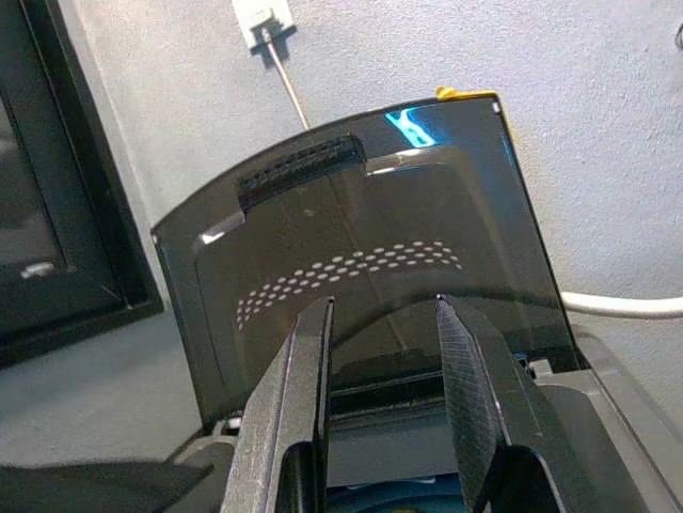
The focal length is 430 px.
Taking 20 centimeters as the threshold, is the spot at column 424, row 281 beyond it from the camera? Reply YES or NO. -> YES
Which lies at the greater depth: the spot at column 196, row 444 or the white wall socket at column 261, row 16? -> Farther: the white wall socket at column 261, row 16
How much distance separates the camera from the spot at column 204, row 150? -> Around 70.7 centimeters.
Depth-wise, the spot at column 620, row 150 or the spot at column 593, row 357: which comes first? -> Closer: the spot at column 593, row 357
